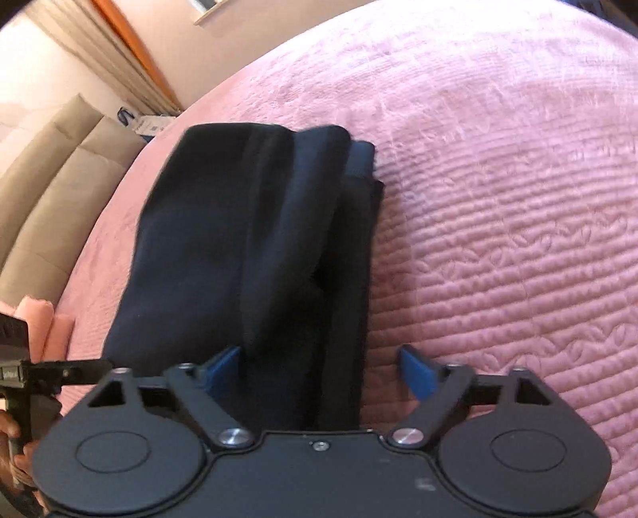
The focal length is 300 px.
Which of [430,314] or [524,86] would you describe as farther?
[524,86]

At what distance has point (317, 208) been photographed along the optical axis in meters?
0.134

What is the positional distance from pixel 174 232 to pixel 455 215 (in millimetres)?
184

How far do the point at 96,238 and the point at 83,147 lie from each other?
677 millimetres

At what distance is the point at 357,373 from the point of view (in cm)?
14.6

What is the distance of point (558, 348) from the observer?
0.112 m

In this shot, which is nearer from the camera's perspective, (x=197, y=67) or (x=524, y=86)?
(x=524, y=86)

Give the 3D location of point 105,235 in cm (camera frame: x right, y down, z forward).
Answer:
(-72.4, -13.8, 78.7)

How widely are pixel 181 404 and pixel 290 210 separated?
0.097 meters

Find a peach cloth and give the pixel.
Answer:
[40, 323]

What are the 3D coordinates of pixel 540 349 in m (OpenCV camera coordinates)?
(0.115, 0.038, 0.119)

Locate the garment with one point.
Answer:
[247, 239]

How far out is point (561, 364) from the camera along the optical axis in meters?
0.108

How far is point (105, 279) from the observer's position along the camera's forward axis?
0.551 m

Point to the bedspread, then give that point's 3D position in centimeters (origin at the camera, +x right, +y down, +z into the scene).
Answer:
(499, 199), at (12.3, -5.3, 17.0)

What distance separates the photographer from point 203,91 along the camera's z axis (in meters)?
1.572

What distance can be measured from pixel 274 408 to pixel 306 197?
9.9cm

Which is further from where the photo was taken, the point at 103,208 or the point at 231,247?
the point at 103,208

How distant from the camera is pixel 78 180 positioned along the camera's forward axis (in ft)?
3.300

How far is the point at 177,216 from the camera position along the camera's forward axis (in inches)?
6.47

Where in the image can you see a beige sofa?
(48, 179)
